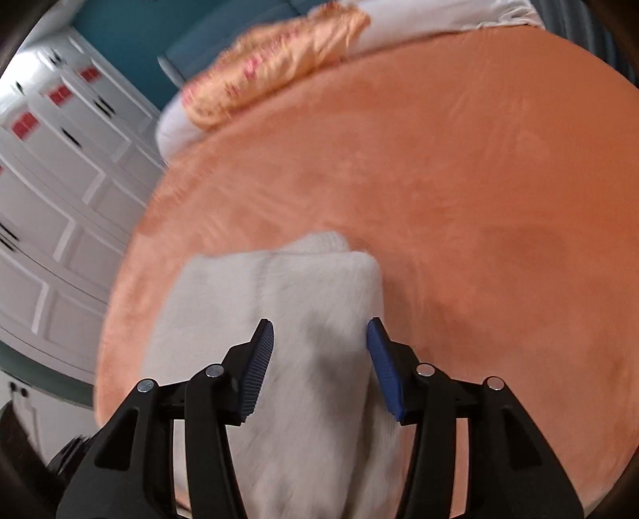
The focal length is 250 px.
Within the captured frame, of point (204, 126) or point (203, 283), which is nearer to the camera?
point (203, 283)

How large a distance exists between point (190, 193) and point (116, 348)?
449mm

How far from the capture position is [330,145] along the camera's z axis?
0.341 metres

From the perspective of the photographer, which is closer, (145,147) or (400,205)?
(400,205)

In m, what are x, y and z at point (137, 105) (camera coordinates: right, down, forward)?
(-1.519, -1.284, 1.311)

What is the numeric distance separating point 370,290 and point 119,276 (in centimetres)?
83.0

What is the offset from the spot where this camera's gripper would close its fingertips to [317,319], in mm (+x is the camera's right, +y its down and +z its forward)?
(-2, 4, 34)

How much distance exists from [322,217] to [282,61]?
66.4 centimetres

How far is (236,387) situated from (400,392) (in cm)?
5.5

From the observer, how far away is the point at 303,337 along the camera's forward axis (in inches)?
6.35

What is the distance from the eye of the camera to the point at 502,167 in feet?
0.604

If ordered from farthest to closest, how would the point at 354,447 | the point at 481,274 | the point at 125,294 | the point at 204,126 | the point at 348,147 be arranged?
the point at 204,126 > the point at 125,294 > the point at 348,147 > the point at 481,274 > the point at 354,447

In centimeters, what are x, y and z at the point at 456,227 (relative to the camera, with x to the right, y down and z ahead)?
(11.7, -2.7, 18.5)

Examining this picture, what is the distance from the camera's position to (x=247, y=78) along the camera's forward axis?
63.7 centimetres

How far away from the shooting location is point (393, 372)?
78mm

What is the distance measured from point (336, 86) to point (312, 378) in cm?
57.9

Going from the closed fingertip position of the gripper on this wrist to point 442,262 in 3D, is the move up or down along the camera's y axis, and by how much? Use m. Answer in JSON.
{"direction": "up", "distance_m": 0.034}

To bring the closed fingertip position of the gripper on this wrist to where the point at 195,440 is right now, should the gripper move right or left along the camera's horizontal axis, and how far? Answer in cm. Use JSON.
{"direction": "left", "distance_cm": 3.4}

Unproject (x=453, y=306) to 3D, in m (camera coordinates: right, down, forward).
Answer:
(0.098, 0.034, 0.159)

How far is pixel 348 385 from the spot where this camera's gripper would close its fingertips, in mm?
43

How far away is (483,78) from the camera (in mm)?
260

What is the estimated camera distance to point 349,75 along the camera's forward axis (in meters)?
0.480

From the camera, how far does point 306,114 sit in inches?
17.58

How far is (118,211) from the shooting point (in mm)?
1130

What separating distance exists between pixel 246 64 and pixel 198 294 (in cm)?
79.8

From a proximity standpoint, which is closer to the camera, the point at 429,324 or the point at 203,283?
the point at 429,324

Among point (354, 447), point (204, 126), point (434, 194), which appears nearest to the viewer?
point (354, 447)
